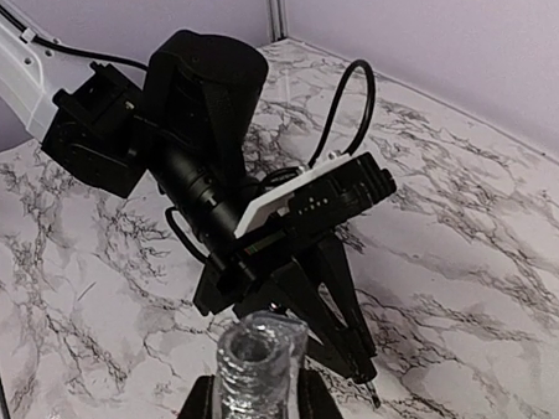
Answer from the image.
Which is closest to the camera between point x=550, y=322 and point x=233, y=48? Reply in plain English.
That would be point x=233, y=48.
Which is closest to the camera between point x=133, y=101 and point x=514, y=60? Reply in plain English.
That would be point x=133, y=101.
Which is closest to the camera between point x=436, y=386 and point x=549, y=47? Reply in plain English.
That would be point x=436, y=386.
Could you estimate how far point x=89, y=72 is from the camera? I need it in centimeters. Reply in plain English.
Somewhere near 28.6 cm.
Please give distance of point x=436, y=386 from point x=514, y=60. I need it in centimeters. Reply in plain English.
roughly 46.4 cm
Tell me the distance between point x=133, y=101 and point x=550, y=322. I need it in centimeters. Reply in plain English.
Roughly 41.8 cm in a straight line.
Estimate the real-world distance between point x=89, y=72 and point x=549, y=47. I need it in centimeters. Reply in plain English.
My estimate is 55.6 cm.
